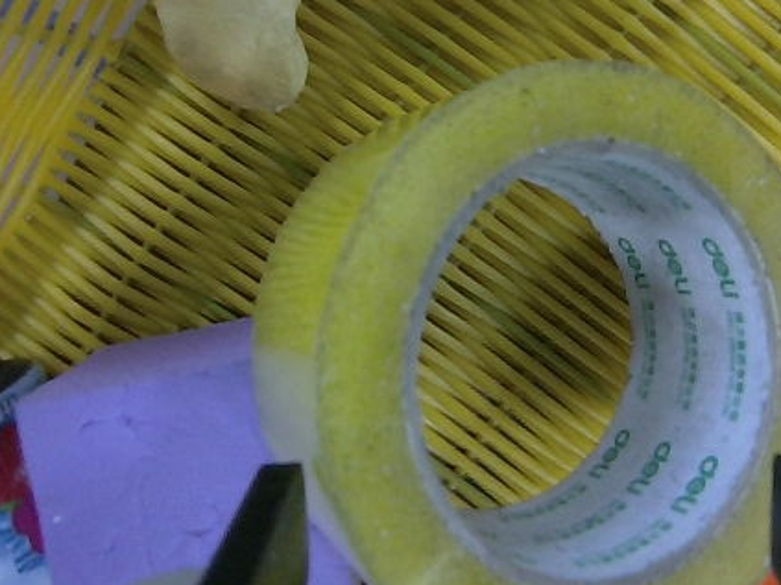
(1) Is the tape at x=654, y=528 positioned less than 0.5 in from the arm's fingertips?
Solution: No
